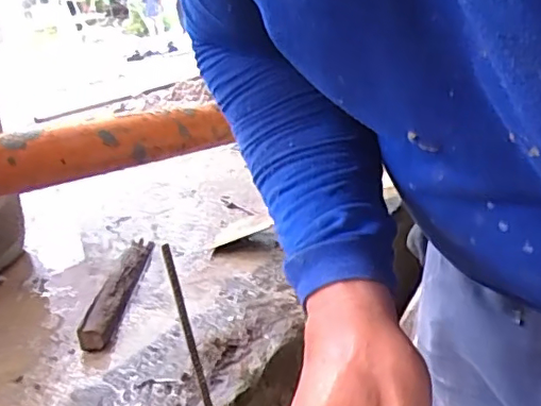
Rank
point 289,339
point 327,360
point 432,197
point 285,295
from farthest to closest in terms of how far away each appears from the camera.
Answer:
point 285,295 → point 289,339 → point 432,197 → point 327,360

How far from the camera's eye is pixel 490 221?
33.7 centimetres

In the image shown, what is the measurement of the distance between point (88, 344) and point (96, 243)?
56.6 cm

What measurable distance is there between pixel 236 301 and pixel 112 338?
224 millimetres

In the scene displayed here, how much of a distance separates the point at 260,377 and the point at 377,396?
61.4cm

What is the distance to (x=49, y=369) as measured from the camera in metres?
0.93

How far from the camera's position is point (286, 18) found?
27.2cm

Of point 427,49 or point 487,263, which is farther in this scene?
point 487,263

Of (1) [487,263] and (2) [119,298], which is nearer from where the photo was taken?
(1) [487,263]

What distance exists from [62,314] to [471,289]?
80.6 cm

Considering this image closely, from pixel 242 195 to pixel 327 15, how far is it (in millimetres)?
1423

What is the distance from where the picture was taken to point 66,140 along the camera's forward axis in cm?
81.5

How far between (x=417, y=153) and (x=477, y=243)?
66 mm

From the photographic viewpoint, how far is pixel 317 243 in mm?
348

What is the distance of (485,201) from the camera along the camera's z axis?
333 mm

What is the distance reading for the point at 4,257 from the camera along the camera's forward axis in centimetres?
134.2

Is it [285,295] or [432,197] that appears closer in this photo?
[432,197]

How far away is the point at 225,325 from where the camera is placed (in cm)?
100.9

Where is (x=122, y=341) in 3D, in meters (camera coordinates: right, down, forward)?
(-0.246, 0.231, 1.000)

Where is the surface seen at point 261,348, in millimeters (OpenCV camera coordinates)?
(-13, 225, 939)

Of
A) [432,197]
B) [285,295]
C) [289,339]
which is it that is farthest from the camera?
[285,295]

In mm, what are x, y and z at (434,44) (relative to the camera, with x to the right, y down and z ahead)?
(65, -64, 245)

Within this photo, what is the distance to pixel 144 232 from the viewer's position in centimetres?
149.7
